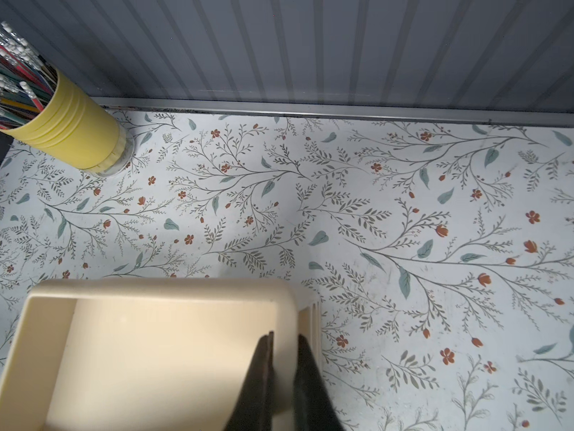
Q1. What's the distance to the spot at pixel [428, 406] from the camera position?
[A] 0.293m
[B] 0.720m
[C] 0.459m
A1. A

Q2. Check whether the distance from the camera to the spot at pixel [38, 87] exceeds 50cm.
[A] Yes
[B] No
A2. B

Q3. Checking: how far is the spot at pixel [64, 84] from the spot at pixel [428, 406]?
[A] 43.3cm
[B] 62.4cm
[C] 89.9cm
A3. B

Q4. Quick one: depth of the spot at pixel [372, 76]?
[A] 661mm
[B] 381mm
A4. B

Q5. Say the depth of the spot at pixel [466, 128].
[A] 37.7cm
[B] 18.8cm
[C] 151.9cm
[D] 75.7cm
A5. A

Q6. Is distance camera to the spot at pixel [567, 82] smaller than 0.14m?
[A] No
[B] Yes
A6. A

